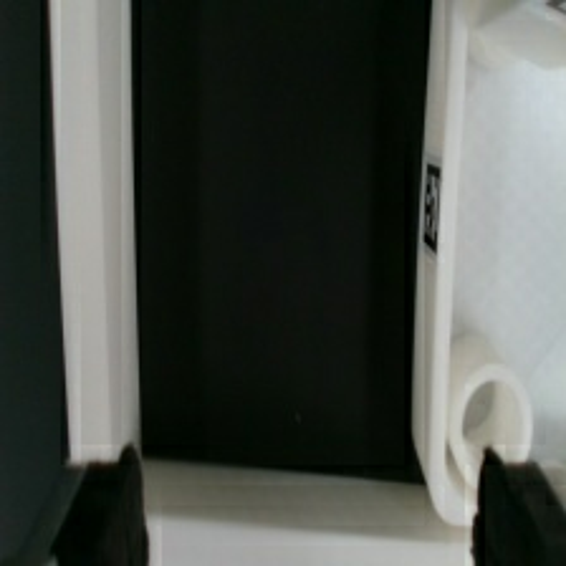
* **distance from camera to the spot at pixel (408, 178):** 18.8cm
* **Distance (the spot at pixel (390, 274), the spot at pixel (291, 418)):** 6.5cm
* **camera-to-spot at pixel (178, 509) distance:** 18.6cm
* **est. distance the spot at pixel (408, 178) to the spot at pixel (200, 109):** 10.1cm
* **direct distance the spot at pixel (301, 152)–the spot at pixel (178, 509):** 11.1cm
